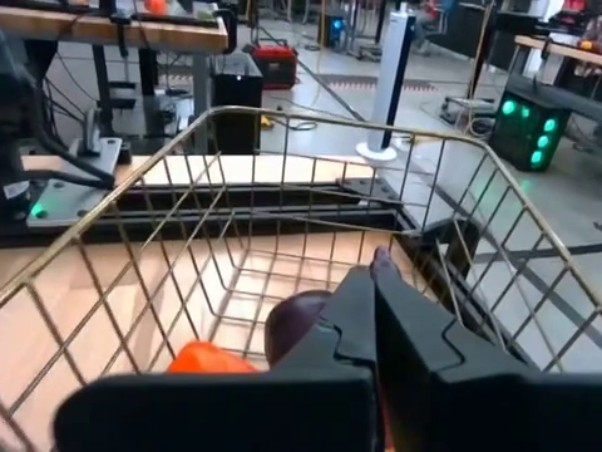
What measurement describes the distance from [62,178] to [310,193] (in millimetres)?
231

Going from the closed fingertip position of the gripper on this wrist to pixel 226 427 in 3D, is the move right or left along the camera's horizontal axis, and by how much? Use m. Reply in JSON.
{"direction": "left", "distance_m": 0.025}

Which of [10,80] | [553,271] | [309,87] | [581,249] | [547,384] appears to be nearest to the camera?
[547,384]

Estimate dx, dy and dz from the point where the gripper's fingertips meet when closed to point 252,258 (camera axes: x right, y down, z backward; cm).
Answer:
(-6.0, 0.9, -25.9)

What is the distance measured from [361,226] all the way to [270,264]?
0.112 metres

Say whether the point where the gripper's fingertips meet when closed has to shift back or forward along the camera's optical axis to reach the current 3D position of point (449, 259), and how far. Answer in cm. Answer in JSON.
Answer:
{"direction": "forward", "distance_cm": 25.0}

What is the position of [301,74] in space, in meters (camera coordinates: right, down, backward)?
(0.014, -1.697, -4.594)

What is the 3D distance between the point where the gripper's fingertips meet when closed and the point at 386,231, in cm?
30.9

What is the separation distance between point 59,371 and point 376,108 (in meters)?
3.312

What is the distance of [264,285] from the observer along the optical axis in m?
0.336

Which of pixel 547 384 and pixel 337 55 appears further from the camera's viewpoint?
pixel 337 55

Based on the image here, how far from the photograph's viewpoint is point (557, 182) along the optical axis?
2973 millimetres

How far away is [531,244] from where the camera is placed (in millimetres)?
2173

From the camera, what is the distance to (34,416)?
0.762 feet

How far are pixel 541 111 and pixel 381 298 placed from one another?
133.77 inches

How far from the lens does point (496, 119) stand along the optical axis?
328.3 centimetres

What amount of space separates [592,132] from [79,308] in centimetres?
391.3

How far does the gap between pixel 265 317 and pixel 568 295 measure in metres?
1.966

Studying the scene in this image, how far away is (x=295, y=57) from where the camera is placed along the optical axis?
3.953 meters

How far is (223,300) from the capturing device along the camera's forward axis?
31.7 centimetres

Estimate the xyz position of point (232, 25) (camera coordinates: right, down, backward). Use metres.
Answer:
(-0.283, -0.837, -1.725)

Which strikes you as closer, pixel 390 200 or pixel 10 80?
pixel 10 80

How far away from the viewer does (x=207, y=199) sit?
42.1cm

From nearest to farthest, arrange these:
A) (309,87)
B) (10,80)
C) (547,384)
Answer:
1. (547,384)
2. (10,80)
3. (309,87)

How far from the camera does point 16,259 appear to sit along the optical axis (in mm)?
345

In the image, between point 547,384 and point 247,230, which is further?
point 247,230

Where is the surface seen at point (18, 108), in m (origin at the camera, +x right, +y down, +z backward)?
(-0.204, -0.085, -0.308)
